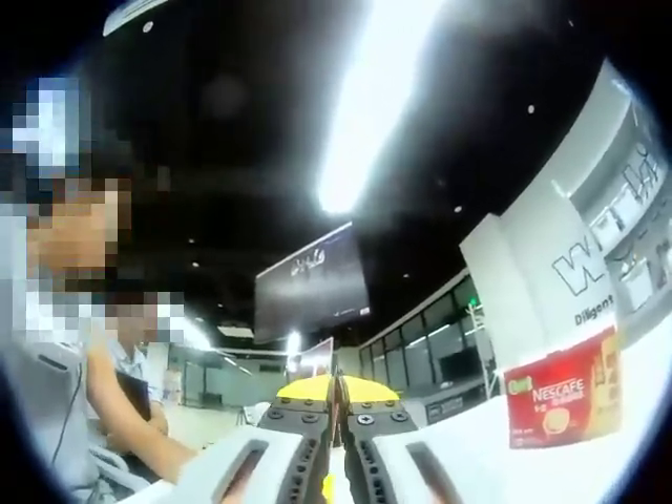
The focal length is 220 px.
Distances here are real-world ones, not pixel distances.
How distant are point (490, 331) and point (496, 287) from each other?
0.526 m

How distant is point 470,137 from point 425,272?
7.373ft

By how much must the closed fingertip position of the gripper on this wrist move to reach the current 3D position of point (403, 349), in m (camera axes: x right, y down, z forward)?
(1.493, 1.678, 4.519)

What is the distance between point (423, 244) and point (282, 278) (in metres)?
2.317

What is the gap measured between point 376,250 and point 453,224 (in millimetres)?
1055

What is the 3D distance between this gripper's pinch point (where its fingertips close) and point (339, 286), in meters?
0.616

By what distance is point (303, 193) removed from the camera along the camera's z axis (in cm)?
201.3

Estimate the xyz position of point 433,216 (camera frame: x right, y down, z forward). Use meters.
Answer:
(1.116, -0.642, 2.355)

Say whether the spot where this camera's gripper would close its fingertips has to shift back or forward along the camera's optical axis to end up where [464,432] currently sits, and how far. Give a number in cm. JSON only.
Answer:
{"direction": "forward", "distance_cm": 29.9}

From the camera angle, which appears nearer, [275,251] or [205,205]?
[205,205]

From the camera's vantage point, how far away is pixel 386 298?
394.5 centimetres

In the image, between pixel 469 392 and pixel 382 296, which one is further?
pixel 382 296

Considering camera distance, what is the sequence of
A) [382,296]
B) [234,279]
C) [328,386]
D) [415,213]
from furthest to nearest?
1. [382,296]
2. [234,279]
3. [415,213]
4. [328,386]

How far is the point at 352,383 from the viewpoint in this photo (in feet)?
0.299

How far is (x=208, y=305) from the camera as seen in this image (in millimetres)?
3552

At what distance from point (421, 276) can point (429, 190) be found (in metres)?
1.723

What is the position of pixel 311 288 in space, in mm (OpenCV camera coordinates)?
(-95, 60, 827)

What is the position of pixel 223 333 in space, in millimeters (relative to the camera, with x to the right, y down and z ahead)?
(-2610, 1407, 4506)

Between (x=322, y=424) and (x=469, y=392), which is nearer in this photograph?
(x=322, y=424)

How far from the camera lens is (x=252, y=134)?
1449 mm

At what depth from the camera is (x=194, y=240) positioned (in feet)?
7.671

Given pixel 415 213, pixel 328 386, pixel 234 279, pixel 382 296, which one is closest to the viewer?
pixel 328 386

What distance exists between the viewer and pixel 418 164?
1.789m

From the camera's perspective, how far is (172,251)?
240.9cm

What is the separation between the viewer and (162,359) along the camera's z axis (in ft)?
12.233

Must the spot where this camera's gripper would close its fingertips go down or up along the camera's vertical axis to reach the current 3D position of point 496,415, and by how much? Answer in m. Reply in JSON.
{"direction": "down", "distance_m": 0.398}

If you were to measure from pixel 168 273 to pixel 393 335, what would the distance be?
4844mm
